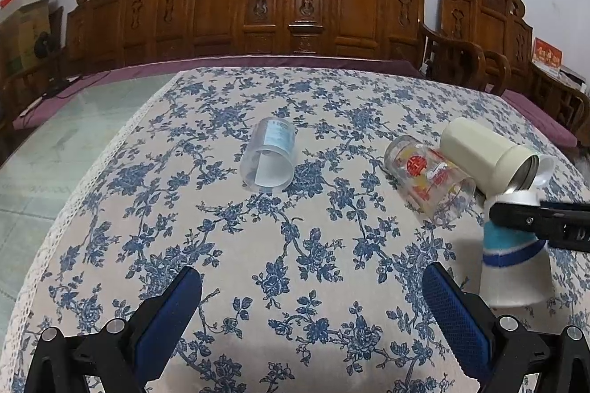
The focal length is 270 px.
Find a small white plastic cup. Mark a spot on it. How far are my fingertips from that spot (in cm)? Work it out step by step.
Where the fingertips would meet: at (312, 261), depth ≈ 13.1 cm
Small white plastic cup: at (267, 165), depth ≈ 29.8 cm
Ahead = object depth − fingertip depth = 29.8 − 13.1 = 16.7 cm
Right of the fingertips ≈ -4.9 cm
Down from the fingertips ≈ -6.1 cm
Straight-line distance = √(ahead² + right² + down²) = √(16.7² + (-4.9)² + (-6.1)²) = 18.4 cm
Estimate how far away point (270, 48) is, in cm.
118.9
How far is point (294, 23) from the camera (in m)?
1.139
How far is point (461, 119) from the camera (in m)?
0.345
